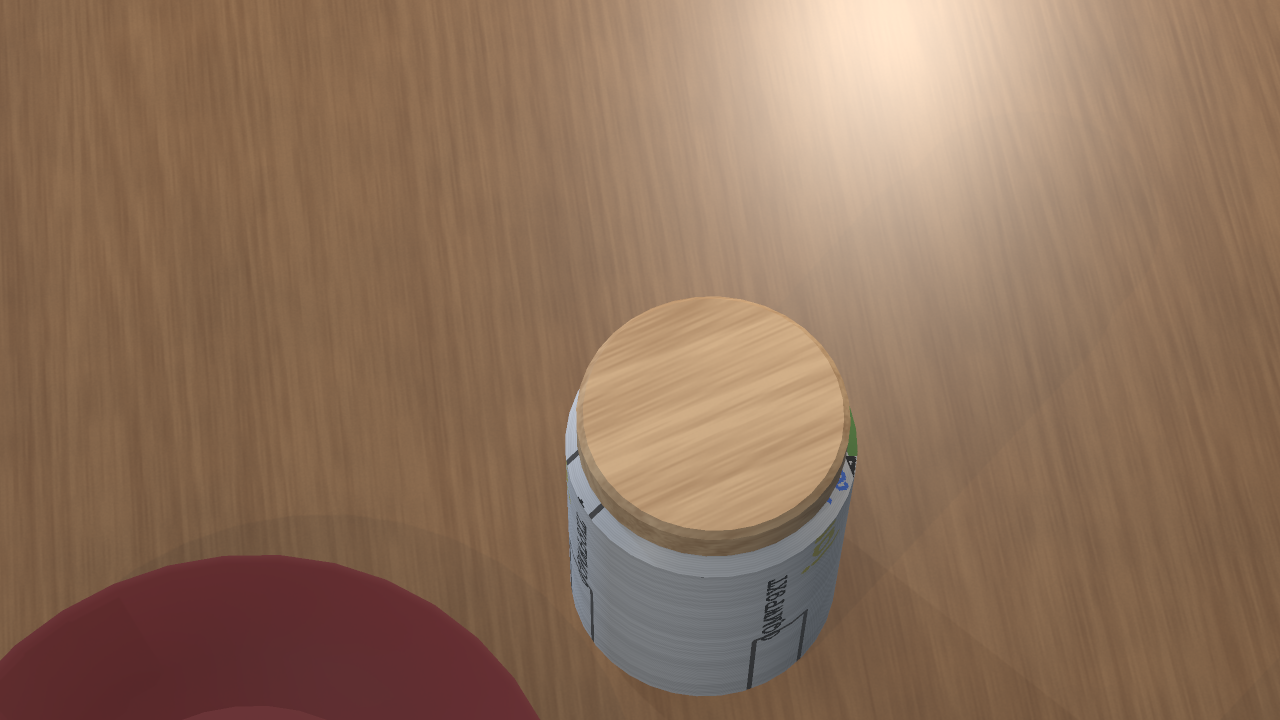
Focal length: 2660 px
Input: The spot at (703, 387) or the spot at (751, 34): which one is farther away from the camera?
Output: The spot at (751, 34).
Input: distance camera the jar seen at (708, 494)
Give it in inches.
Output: 29.7 in.
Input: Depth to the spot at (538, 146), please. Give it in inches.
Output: 37.5 in.
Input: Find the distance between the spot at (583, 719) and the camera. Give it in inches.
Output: 33.4 in.
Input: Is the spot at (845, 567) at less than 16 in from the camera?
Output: Nope.
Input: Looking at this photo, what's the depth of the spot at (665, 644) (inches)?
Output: 32.0 in.
